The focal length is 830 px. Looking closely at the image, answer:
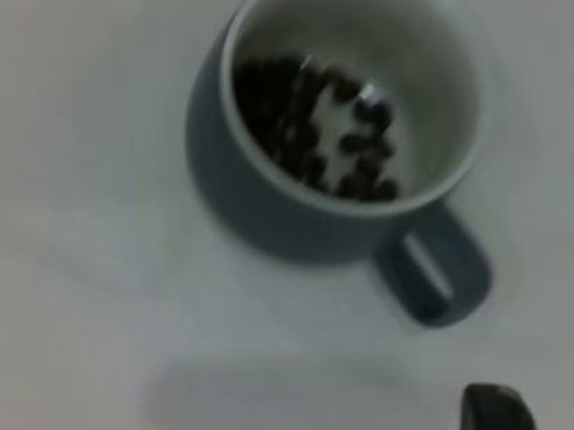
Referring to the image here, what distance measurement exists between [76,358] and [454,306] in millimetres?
139

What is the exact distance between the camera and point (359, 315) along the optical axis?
1.055 ft

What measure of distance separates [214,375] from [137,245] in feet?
0.184

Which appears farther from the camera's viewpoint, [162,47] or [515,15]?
[515,15]

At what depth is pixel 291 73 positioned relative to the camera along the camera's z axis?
1.044 feet

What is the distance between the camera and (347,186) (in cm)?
32.1

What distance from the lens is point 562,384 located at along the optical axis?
33.1 cm

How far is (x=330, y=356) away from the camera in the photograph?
0.317 metres

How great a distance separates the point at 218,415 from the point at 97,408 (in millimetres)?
43

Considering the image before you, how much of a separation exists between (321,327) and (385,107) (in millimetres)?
90

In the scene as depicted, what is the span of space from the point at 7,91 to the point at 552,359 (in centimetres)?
23.5

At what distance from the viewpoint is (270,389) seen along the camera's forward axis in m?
0.311

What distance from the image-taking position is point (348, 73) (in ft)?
1.070

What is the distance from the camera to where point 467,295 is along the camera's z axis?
31.0cm

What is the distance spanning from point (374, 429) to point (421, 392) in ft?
0.076

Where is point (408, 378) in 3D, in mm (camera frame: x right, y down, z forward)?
(47, 63, 321)

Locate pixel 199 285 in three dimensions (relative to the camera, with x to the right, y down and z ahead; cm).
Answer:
(-3.3, 2.7, 31.3)

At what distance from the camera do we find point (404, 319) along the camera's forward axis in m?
0.324

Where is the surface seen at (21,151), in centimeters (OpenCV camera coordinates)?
(-9.8, -2.4, 31.1)
